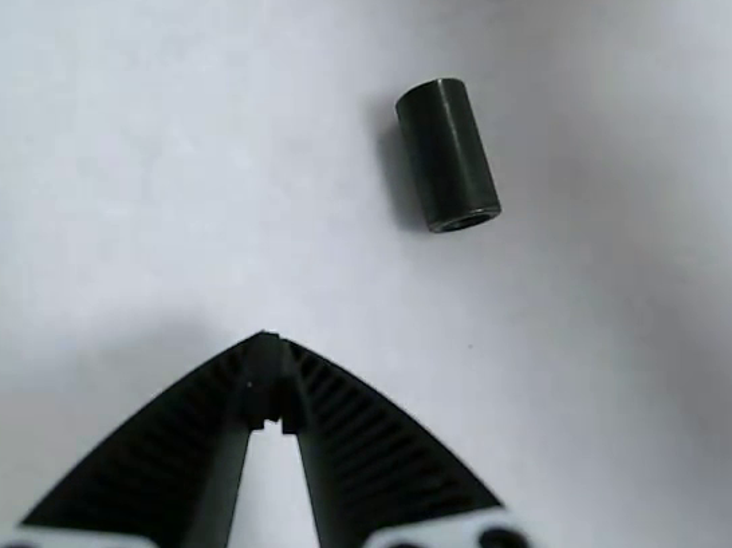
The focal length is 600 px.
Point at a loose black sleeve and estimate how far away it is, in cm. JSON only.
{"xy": [447, 156], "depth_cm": 14.4}
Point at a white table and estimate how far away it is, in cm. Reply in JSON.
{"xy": [86, 144], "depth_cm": 16.5}
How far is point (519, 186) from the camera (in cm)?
15.6
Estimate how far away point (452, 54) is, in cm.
16.4
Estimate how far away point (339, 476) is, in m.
0.091
